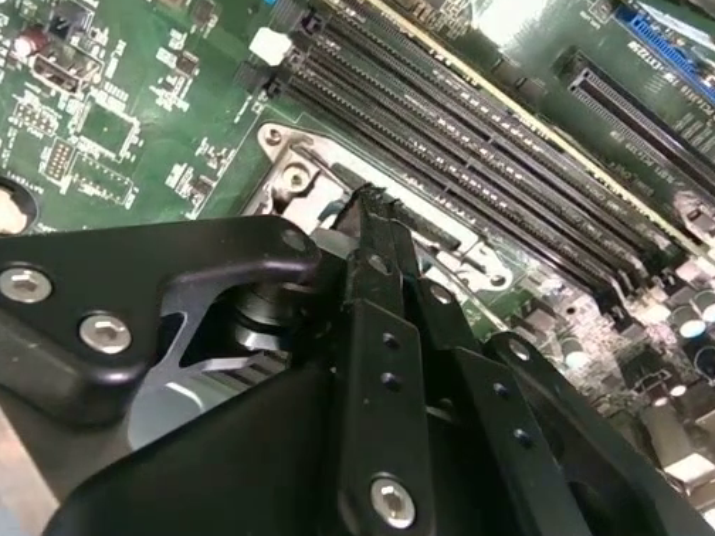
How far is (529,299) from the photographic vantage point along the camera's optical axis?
0.210 meters

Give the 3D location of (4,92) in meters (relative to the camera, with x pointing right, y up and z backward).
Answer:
(-0.111, 0.055, -0.170)

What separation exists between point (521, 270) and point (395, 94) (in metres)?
0.080

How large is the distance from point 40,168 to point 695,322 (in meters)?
0.233

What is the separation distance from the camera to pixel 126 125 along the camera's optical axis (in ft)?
0.573

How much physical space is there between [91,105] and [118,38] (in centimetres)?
2.4

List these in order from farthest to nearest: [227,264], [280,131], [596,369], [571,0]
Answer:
[596,369] > [280,131] > [571,0] > [227,264]

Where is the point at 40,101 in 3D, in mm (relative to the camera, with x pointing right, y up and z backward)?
(-100, 52, -171)

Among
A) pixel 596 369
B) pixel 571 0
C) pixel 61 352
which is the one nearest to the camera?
pixel 61 352

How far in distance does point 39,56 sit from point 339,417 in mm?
138

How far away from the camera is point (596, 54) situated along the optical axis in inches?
6.17

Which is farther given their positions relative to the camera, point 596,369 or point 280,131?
point 596,369

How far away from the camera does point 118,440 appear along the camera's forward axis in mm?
69

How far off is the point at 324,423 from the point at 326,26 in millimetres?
111

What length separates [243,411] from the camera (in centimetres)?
7.4

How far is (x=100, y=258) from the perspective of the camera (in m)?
0.079

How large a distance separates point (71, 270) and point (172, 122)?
0.366 ft

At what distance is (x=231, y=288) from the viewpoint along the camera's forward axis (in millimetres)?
102

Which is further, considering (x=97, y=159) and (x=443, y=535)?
(x=97, y=159)

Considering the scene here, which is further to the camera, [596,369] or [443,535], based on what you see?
[596,369]

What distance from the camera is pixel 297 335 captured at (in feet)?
0.364

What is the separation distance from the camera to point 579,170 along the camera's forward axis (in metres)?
0.173

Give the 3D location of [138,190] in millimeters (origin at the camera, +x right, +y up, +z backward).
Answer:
(-75, 26, -189)
